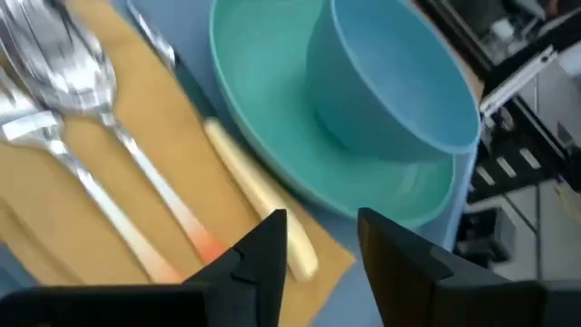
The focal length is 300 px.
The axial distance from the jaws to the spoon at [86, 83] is 59 mm.
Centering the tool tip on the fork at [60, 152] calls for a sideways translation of 116 mm left.
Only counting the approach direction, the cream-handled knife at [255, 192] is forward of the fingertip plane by 60 mm.
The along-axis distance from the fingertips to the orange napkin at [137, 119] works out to 64 mm.
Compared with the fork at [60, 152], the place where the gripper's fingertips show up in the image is lower.
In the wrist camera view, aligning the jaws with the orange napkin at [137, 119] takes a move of 96 mm left and 25 mm up.
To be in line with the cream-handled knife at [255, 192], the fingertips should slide 32 mm left.
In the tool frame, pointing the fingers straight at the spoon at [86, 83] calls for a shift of 117 mm left and 45 mm up.
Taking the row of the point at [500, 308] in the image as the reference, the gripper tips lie above it.
